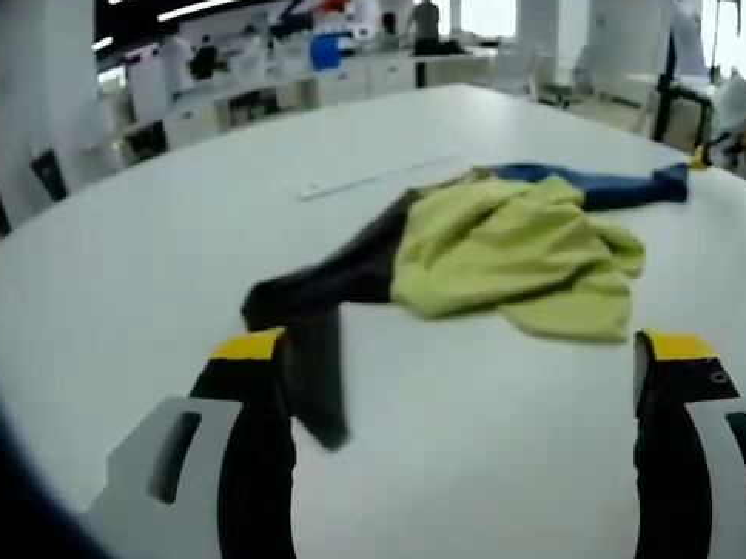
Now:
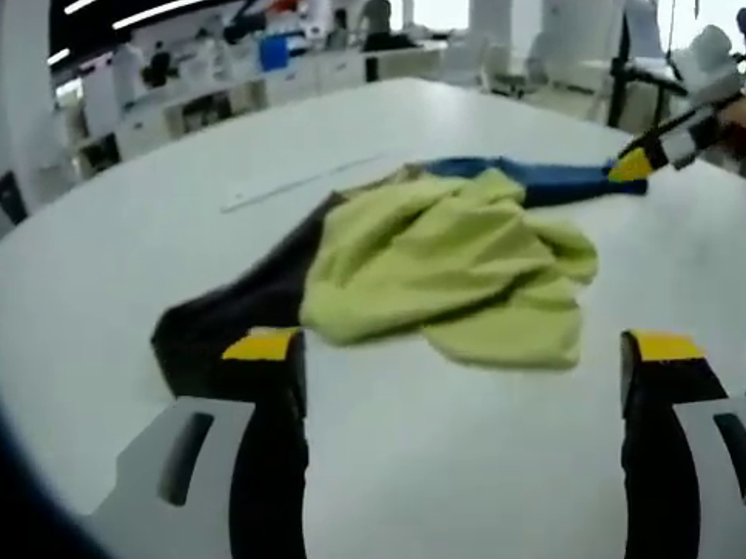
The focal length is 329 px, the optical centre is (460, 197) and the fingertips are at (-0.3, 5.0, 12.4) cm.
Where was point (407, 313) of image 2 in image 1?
[487, 293]
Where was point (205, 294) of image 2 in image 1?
[294, 272]
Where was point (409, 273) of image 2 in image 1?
[487, 260]
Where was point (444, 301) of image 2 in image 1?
[519, 284]
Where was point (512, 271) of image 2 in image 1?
[577, 262]
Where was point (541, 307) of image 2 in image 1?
[601, 292]
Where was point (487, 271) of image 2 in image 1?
[557, 260]
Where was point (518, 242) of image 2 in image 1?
[581, 238]
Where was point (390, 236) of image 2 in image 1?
[468, 229]
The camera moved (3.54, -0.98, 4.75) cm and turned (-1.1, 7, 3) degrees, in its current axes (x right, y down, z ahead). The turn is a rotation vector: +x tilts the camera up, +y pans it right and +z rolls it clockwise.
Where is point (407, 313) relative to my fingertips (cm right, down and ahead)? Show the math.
Same point in image 1: (487, 293)
Lens distortion: too large to triangulate
Estimated depth ≈ 24.0 cm
Right of the camera ≈ -4.1 cm
Down from the camera ≈ 8.9 cm
From the fingertips = (right, down, depth) − fingertips = (-4.1, 8.9, 24.0) − (-0.3, 5.0, 12.4) = (-3.8, 3.9, 11.6) cm
Would the fingertips close on that exact spot? no
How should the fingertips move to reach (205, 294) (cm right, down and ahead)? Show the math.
Same point in image 1: (294, 272)
Lens distortion: too large to triangulate
Estimated depth ≈ 22.5 cm
Right of the camera ≈ -23.5 cm
Down from the camera ≈ 9.0 cm
From the fingertips = (right, down, depth) − fingertips = (-23.5, 9.0, 22.5) − (-0.3, 5.0, 12.4) = (-23.2, 4.0, 10.1) cm
Would the fingertips close on that exact spot? no
